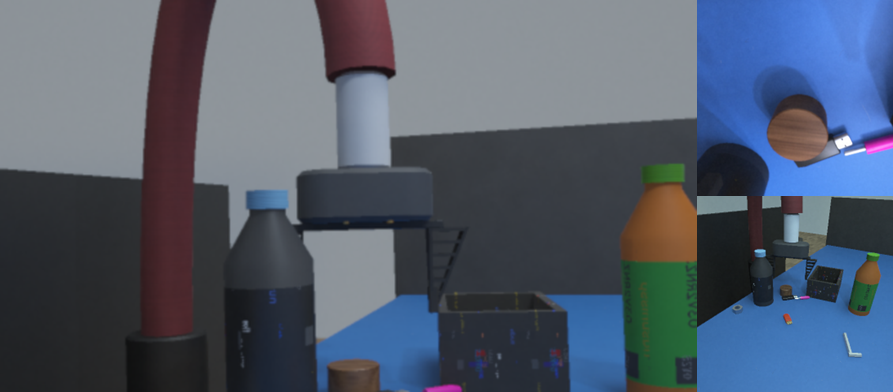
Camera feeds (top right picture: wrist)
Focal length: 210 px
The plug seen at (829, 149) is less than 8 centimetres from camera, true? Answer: No.
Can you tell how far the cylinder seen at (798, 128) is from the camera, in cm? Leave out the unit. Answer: 13.8
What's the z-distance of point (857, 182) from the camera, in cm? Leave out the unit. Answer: 18.3
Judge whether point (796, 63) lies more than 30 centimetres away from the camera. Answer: No.
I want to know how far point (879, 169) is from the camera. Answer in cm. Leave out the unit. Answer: 17.6
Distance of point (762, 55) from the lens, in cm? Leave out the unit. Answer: 15.2
